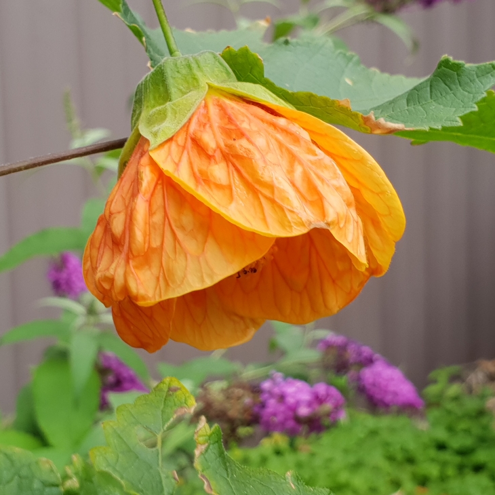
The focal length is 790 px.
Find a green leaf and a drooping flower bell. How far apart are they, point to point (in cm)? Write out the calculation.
Green leaf: at (303, 99), depth ≈ 13.8 cm
Drooping flower bell: at (235, 214), depth ≈ 12.7 cm
Offset in the image plane ≈ 2.4 cm
Depth offset = 13.8 - 12.7 = 1.1 cm
Total distance = sqrt(offset in the image plane^2 + depth offset^2) = sqrt(2.4^2 + 1.1^2) = 2.6 cm
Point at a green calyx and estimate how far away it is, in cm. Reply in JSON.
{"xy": [183, 96], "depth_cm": 14.3}
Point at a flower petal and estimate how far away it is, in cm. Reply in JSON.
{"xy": [260, 171], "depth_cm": 13.1}
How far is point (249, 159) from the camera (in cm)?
13.3
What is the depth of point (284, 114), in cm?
13.8
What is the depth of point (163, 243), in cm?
12.9
